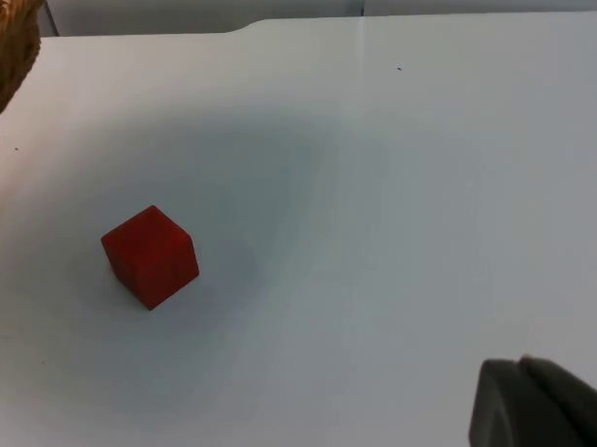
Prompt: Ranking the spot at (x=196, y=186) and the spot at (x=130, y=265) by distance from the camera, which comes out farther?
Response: spot at (x=196, y=186)

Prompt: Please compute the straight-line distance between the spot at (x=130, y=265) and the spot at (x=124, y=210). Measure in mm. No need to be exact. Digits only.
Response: 115

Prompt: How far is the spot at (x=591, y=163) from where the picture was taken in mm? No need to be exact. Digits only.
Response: 559

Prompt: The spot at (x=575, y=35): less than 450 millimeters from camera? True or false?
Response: false

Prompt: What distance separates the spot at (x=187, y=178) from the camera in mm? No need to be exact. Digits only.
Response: 557

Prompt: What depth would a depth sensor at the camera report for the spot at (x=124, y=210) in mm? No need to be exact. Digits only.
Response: 530

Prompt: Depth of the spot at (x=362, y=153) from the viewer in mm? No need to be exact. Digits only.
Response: 577

